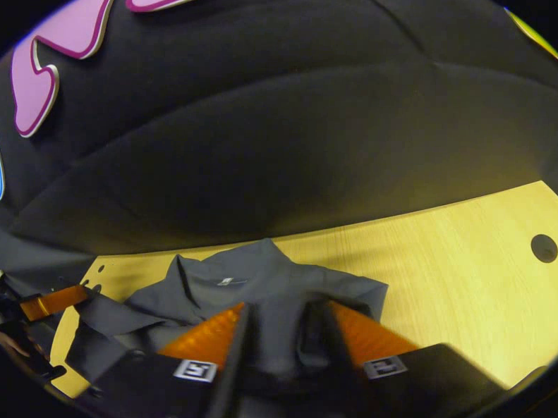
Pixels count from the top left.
The point at (x=86, y=173) vs the point at (x=107, y=193), which is nearer the lens? point at (x=86, y=173)
The point at (x=310, y=244) vs the point at (x=354, y=180), which is nearer the lens? point at (x=354, y=180)
The point at (x=257, y=200) vs the point at (x=170, y=70), which is nearer the lens? point at (x=170, y=70)
Work out how far the point at (x=370, y=117) is from the camera's viewpoint. Measure in metres. 0.147
For the log: distance between the point at (x=170, y=70) and the point at (x=354, y=180)? Measure in metres. 0.191
Estimate the real-world distance between the point at (x=310, y=244) and the point at (x=257, y=200). Measure in metres. 0.103
Estimate how far the point at (x=370, y=117) lies from the point at (x=107, y=193) in the physical scene. Measure in metres. 0.292
